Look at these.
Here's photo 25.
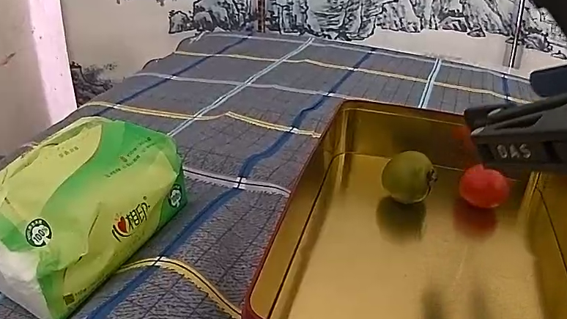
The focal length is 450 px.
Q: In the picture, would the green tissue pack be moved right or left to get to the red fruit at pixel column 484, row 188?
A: right
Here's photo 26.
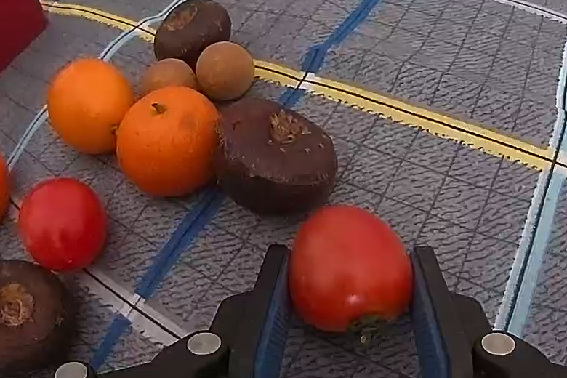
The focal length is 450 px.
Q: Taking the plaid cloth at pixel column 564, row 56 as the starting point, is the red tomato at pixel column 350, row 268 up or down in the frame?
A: down
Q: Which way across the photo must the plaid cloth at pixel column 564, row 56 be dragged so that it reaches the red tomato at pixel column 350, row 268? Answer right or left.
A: left
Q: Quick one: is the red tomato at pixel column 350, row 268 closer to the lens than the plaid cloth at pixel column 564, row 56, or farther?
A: closer
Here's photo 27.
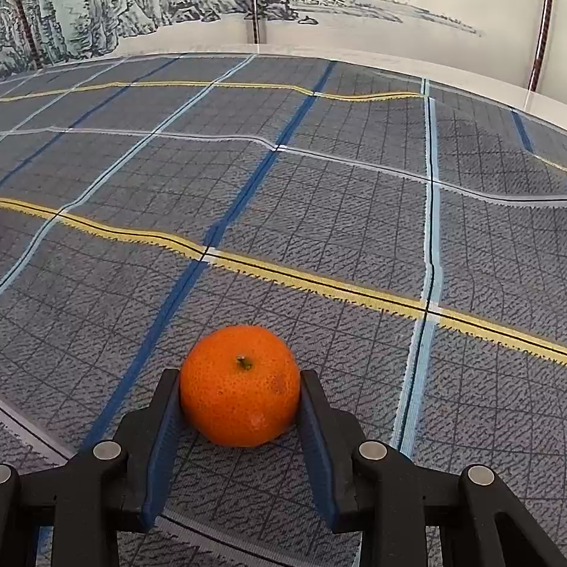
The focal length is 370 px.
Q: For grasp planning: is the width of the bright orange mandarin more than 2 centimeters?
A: yes
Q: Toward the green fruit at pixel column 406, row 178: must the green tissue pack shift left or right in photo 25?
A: right
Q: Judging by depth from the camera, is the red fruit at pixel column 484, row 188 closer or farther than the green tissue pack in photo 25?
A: farther
